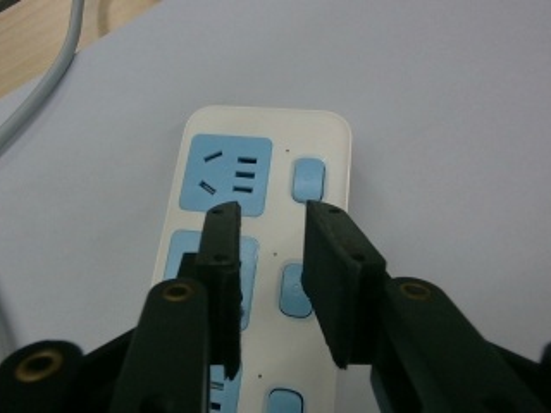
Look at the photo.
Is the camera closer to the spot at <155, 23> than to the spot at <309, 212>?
Nope.
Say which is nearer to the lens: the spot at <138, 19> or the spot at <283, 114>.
spot at <283, 114>
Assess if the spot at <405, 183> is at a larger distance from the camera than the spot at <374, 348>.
Yep.
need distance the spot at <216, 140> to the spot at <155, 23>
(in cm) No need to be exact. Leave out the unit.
11
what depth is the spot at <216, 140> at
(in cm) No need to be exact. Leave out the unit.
15
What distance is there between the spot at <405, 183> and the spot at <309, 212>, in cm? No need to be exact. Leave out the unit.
9
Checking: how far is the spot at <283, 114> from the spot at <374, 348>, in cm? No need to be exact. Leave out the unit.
10
